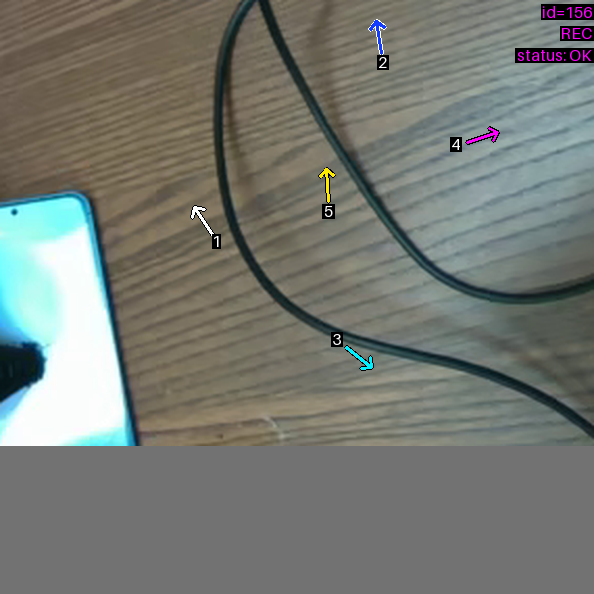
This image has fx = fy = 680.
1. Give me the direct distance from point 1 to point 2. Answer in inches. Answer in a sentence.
The vector from point 1 to point 2 has a length of 5.2 inches.
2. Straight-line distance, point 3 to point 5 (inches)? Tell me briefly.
Point 3 and point 5 sit about 3.9 inches from each other.
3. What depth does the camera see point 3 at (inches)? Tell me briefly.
The depth of point 3 is 12.9 inches.
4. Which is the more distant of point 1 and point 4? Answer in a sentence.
Of point 1 and point 4, the camera is farther from point 1.
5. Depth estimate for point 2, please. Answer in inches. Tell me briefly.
Point 2 has a depth from the camera of 12.8 inches.
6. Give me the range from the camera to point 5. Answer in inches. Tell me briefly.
The camera depth at point 5 is 13.2 inches.
